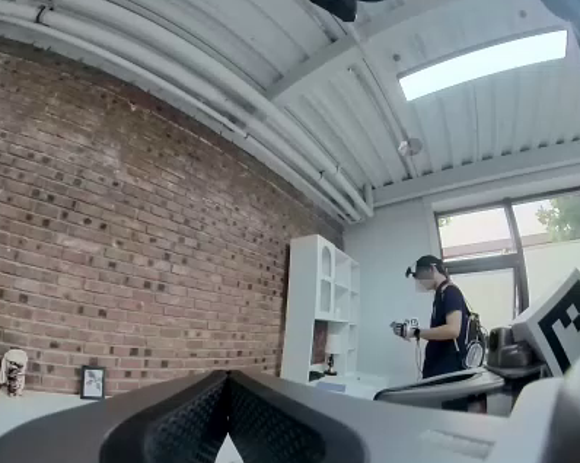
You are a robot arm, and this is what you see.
The point at <341, 179> has a depth from the camera of 2.1m.
Along the camera's viewing axis, the point at <290, 162> is 1.9m out.
The point at <149, 242> lies at roughly 0.9m from the camera.
Relative to the camera, the point at <152, 120> sits at a depth of 1.1m.
Of the two, the point at <407, 297> and the point at <293, 258>, the one nearest the camera is the point at <293, 258>.
The camera is separated from the point at <115, 270> by 0.8m.
